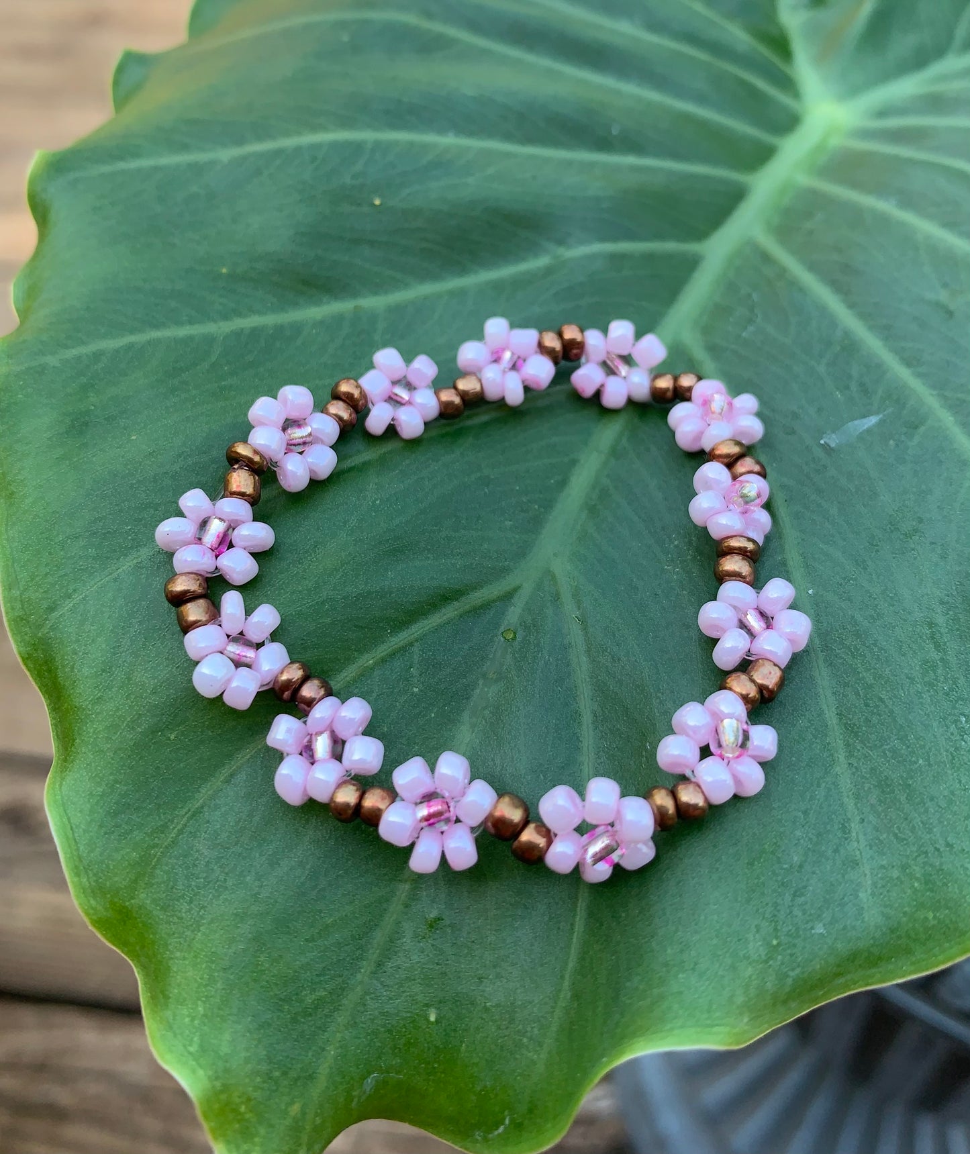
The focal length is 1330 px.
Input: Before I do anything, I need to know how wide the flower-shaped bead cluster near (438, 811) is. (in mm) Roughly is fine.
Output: Approximately 11 mm.
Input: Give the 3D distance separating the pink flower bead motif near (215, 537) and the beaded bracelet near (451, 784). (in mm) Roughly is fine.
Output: I'd say 33 mm.
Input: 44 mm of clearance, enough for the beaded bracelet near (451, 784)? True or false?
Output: False.
